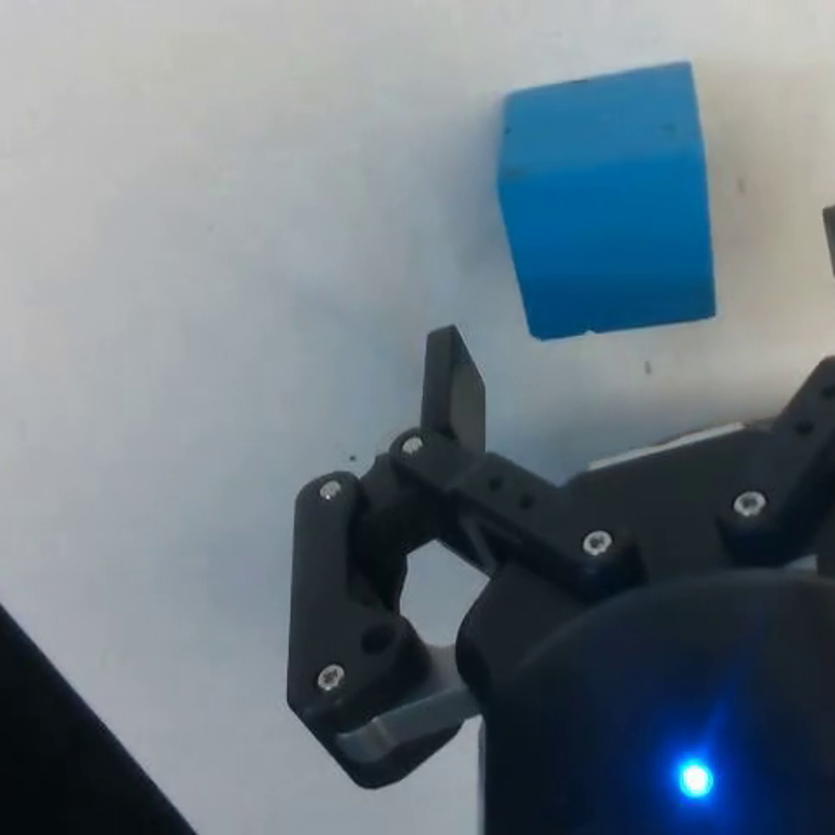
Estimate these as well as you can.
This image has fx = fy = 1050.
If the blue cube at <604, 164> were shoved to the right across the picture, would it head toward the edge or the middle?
The edge
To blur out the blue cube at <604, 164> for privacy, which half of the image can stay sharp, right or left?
Left
